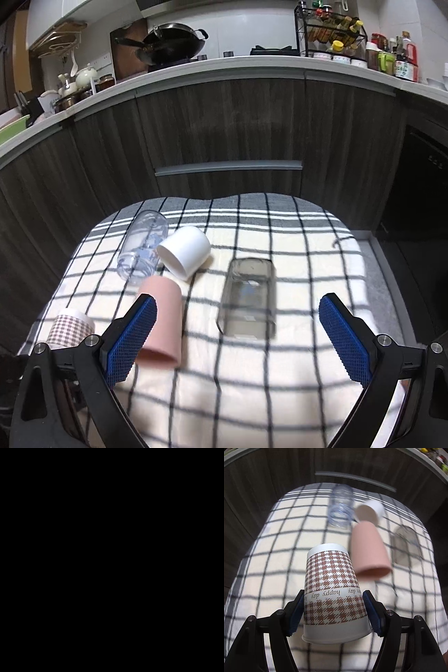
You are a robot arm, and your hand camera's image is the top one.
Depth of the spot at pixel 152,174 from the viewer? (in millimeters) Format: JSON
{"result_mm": 852}
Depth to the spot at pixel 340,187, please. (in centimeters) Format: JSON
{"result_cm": 77.4}
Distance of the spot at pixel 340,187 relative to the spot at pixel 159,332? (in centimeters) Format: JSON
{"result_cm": 83.9}
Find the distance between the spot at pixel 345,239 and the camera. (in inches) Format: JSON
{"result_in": 13.6}
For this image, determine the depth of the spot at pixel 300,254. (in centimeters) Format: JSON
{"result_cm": 33.4}
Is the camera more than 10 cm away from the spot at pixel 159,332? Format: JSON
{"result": true}
